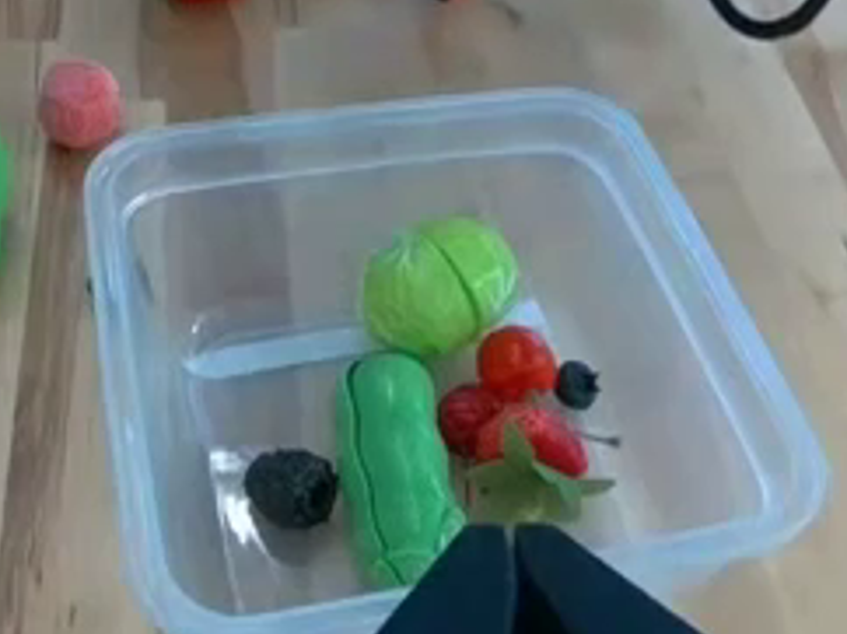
What's the grasp width for the green ball @ x=442, y=274, in centimeters?
=> 5.1
Now determine: the green ball @ x=442, y=274 or the pink ball @ x=78, y=82, which is farther from the camera?
=> pink ball
Where along the depth axis is the dark berry @ x=288, y=478, counting from the camera, in centimeters?
=> 32.4
